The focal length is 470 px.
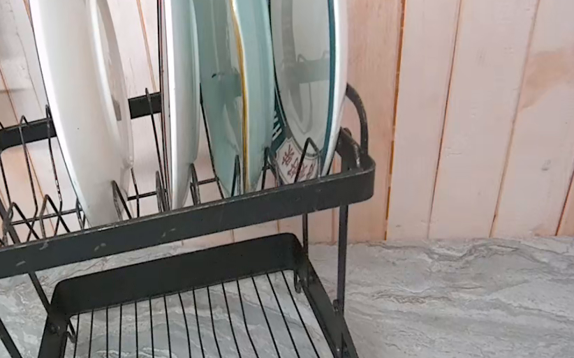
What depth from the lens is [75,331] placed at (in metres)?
0.502

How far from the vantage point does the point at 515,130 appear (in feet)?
1.985

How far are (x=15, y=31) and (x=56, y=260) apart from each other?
1.460ft

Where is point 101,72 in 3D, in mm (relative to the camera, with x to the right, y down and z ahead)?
(-104, -56, 254)

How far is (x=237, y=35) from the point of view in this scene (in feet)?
0.751

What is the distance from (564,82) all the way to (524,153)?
0.074 m

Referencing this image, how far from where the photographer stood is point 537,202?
25.11 inches

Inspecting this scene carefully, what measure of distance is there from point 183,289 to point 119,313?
0.090 m

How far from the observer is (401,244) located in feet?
2.056

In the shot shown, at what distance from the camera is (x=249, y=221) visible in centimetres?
26.6

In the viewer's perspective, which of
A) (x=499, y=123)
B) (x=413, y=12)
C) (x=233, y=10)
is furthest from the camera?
(x=499, y=123)

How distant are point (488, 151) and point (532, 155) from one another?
4.4 cm

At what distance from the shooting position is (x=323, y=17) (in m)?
0.256

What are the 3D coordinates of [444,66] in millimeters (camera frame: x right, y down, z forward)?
(155, -106, 578)

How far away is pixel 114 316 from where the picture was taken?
530 millimetres

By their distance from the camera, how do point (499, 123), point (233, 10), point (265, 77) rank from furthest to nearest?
point (499, 123), point (265, 77), point (233, 10)

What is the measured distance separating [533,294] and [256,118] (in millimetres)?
420

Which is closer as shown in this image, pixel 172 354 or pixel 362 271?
pixel 172 354

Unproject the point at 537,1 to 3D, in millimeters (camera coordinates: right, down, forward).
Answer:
(226, -151, 553)

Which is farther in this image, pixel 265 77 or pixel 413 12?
pixel 413 12

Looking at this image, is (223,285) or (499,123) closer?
(223,285)

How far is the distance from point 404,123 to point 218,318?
30.1 centimetres

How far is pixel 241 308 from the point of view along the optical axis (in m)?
0.535
